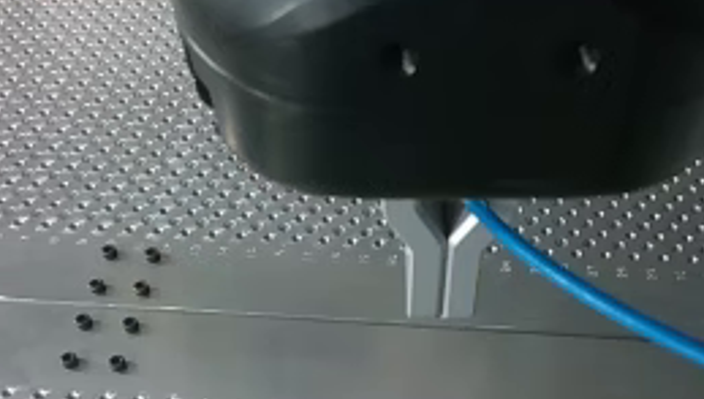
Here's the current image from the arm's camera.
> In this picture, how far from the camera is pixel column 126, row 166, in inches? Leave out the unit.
25.4
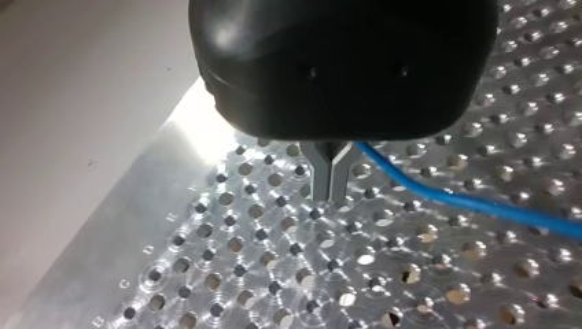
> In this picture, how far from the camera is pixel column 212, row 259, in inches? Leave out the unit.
8.0
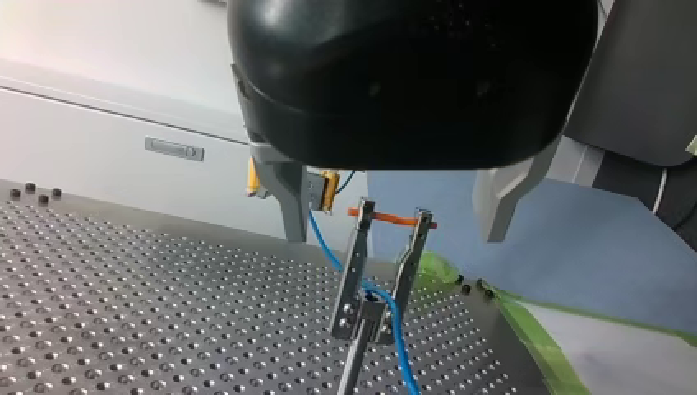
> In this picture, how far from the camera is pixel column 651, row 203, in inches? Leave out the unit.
44.5
